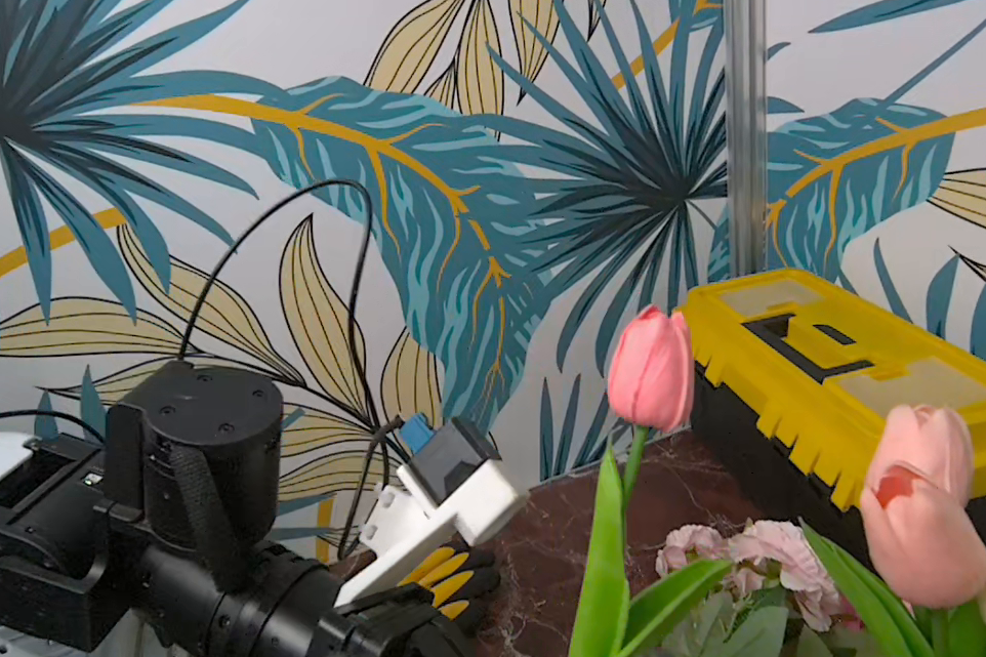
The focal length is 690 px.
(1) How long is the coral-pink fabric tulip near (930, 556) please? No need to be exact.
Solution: 7 centimetres or so.
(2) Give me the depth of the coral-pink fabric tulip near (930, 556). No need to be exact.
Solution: That's 22 centimetres.
